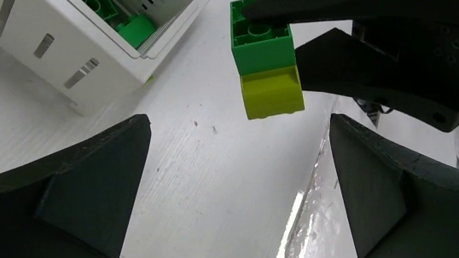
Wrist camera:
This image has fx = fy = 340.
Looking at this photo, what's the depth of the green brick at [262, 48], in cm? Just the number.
17.0

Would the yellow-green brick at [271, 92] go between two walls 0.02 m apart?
No.

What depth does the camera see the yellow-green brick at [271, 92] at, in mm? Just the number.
175

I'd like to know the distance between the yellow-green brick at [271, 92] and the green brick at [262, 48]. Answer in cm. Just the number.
2.4

